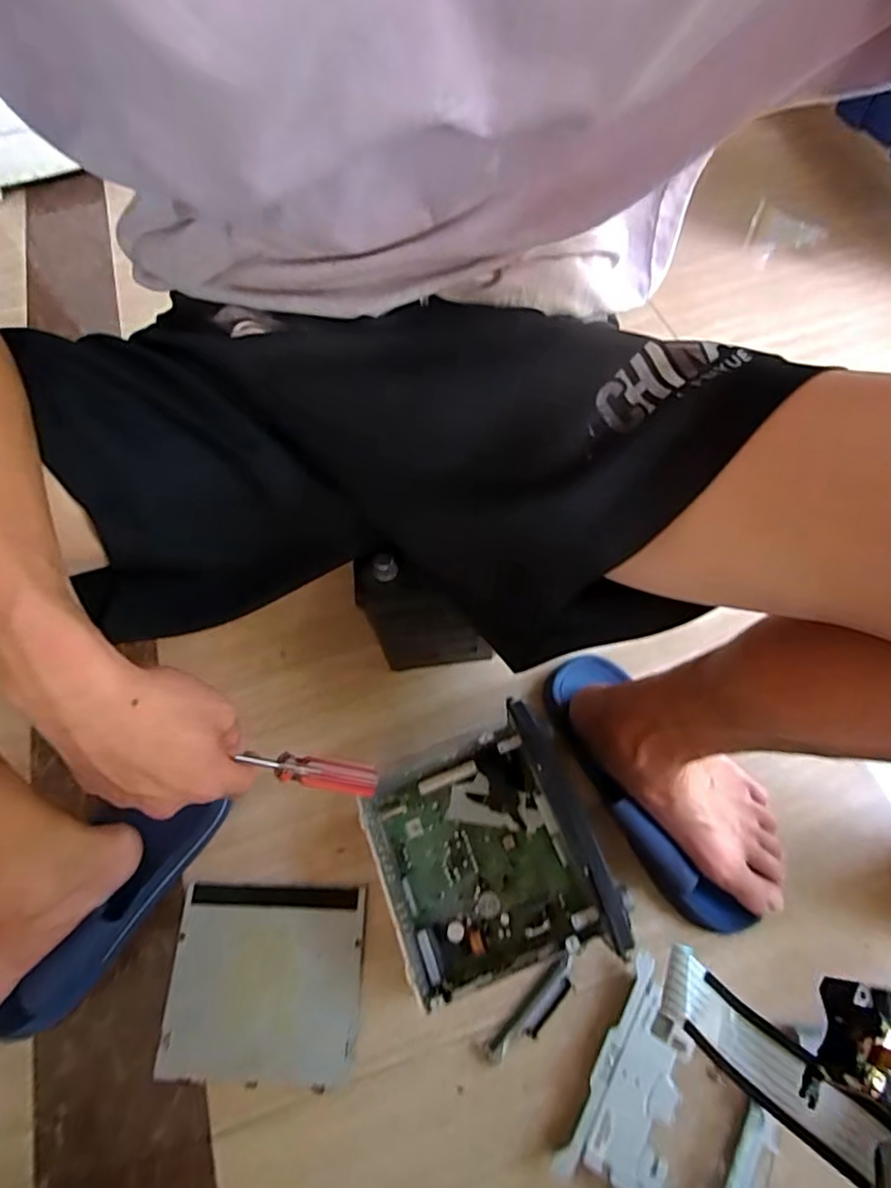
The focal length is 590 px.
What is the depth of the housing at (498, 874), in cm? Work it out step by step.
Edge pixels: (519, 700), (427, 1012)
True size: about 29.5 cm
Apparent size = sqrt((519 - 427)^2 + (1012 - 700)^2) = 325 px
Depth = focal length * true size / apparent size = 590 * 29.5 / 325 = 53.6 cm
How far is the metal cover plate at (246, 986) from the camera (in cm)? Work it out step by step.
Edge pixels: (168, 985), (362, 985)
True size: about 17.8 cm
Apparent size = 362 - 168 = 194 px
Depth = focal length * true size / apparent size = 590 * 17.8 / 194 = 54.1 cm
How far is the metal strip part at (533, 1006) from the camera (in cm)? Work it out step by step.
Edge pixels: (572, 957), (488, 1060)
True size: about 11.7 cm
Apparent size = sqrt((572 - 488)^2 + (1060 - 957)^2) = 133 px
Depth = focal length * true size / apparent size = 590 * 11.7 / 133 = 51.9 cm
